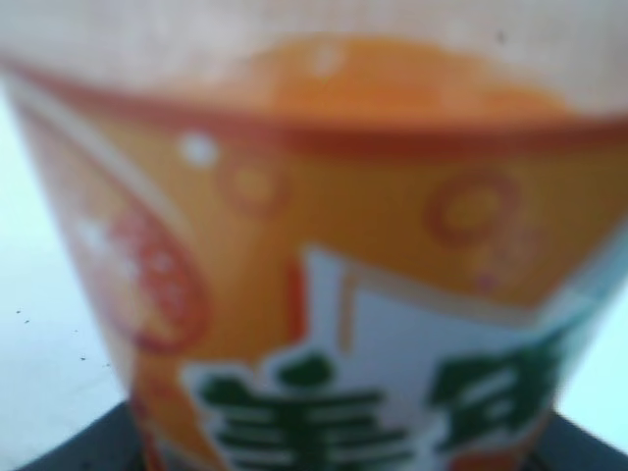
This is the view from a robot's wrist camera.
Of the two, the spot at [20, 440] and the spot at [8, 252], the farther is the spot at [8, 252].
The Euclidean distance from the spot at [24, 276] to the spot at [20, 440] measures 88 millimetres.
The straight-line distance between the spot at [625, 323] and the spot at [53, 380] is 232 millimetres.
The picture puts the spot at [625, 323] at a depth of 203 millimetres.
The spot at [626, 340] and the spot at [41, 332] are 242 millimetres apart.
